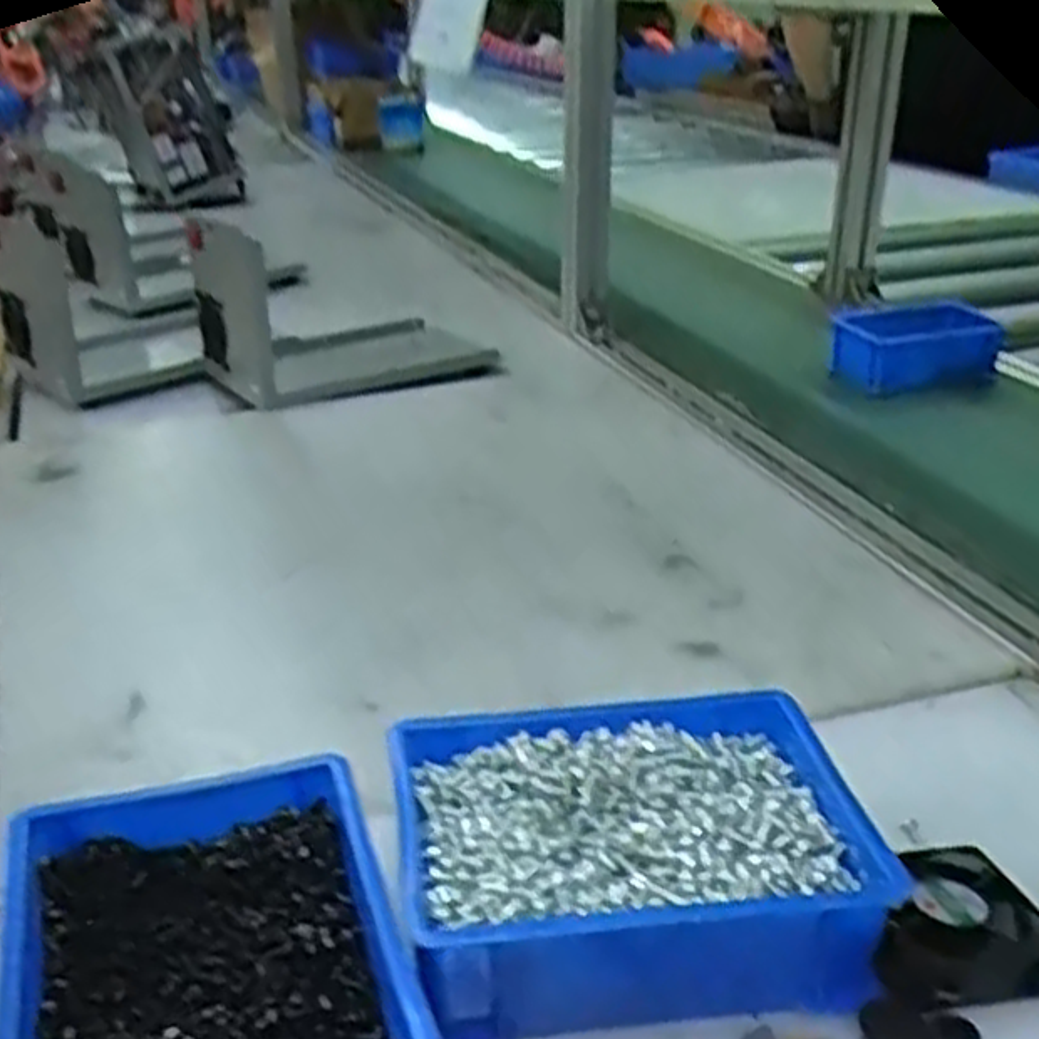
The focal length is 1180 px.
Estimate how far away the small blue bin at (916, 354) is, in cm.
115.2
